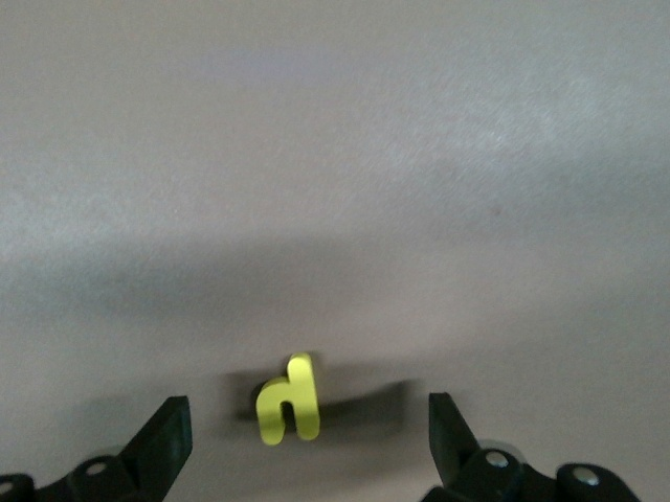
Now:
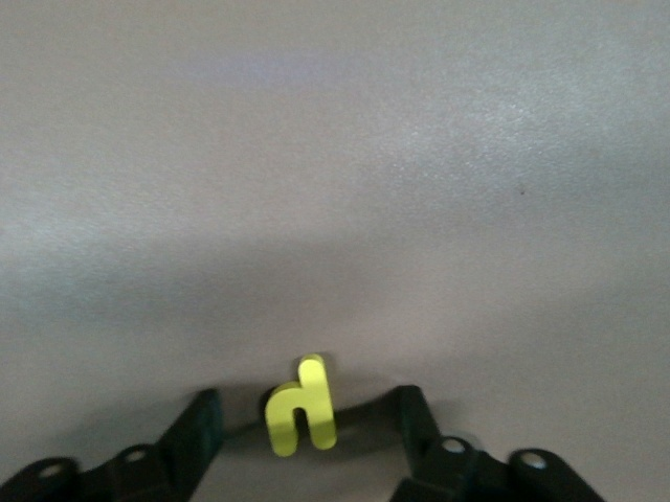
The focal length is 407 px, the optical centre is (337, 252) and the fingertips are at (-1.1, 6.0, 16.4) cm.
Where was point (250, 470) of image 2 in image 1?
[240, 454]
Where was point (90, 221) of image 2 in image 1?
[104, 224]
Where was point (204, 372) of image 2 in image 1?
[200, 366]
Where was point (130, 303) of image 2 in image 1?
[136, 300]
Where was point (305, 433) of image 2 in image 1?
[291, 424]
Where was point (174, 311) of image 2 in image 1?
[176, 309]
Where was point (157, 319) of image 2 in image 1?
[161, 315]
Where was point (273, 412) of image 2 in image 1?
[262, 404]
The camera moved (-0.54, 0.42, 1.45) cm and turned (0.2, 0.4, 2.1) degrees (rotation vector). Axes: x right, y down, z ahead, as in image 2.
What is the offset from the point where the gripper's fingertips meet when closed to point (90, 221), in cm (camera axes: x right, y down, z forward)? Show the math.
Same point in image 1: (104, 224)
Lens distortion: small
Corrected for the turn = (104, 224) rotated by (-0.2, -0.4, -2.1) degrees = (99, 234)
Shift in y = 234 - 221 = 13 px
Pixels from centre = 234 - 252 = -18 px
Depth = (focal length * move down - pixels from centre * move ahead) / shift = (407 * 0.42 - (-18) * 1.45) / 13 = (170.94 - (-26.1)) / 13 = 197.04 / 13 = 15.2 cm
Right of the camera = (x - centre x) * depth / focal length = (90 - 337) * 15.2 / 407 = -9.2 cm
Down from the camera = (y - centre y) * depth / focal length = (221 - 252) * 15.2 / 407 = -1.2 cm
From the fingertips = (right, down, depth) - fingertips = (-9.2, -1.2, 15.2) - (-1.1, 6.0, 16.4) = (-8.1, -7.2, -1.2) cm
If I closed now, would that point be between the fingertips? no
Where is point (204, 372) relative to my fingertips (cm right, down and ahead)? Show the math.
Same point in image 1: (200, 366)
Lens distortion: small
Corrected for the turn = (200, 366) rotated by (-0.2, -0.4, -2.1) degrees = (201, 373)
Shift in x = 201 - 204 = -3 px, too small to triangulate
Depth: about 15.0 cm
Right of the camera = (x - centre x) * depth / focal length = (204 - 337) * 15.0 / 407 = -4.9 cm
Down from the camera = (y - centre y) * depth / focal length = (372 - 252) * 15.0 / 407 = 4.4 cm
From the fingertips = (right, down, depth) - fingertips = (-4.9, 4.4, 15.0) - (-1.1, 6.0, 16.4) = (-3.8, -1.6, -1.4) cm
If I closed now, would that point be between the fingertips? maybe
